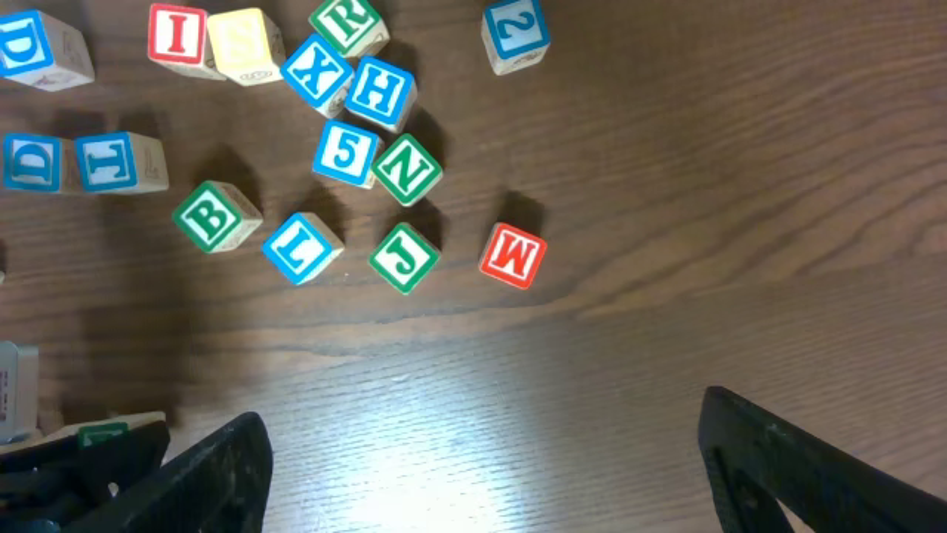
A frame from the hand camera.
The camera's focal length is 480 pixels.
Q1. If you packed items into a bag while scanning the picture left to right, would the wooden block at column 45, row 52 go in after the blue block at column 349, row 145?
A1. no

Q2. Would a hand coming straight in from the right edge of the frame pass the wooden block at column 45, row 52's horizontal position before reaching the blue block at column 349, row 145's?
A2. no

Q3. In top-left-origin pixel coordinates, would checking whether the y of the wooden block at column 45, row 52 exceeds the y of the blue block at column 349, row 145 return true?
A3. no

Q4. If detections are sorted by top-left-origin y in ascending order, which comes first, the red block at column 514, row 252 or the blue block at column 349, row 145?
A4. the blue block

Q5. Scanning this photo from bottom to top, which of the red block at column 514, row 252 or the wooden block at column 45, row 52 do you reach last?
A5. the wooden block

